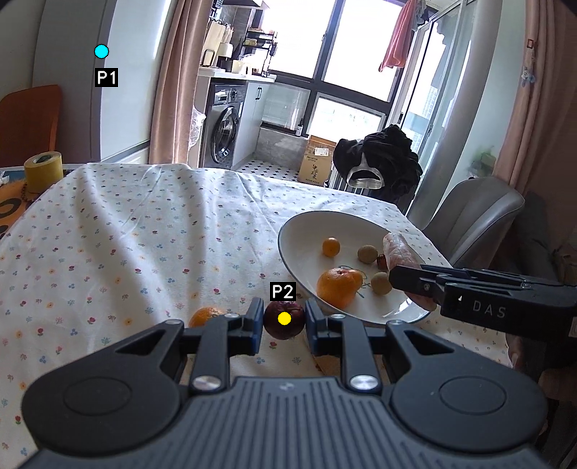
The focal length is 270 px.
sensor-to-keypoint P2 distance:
128 millimetres
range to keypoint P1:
552 millimetres
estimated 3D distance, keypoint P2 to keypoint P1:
994 millimetres
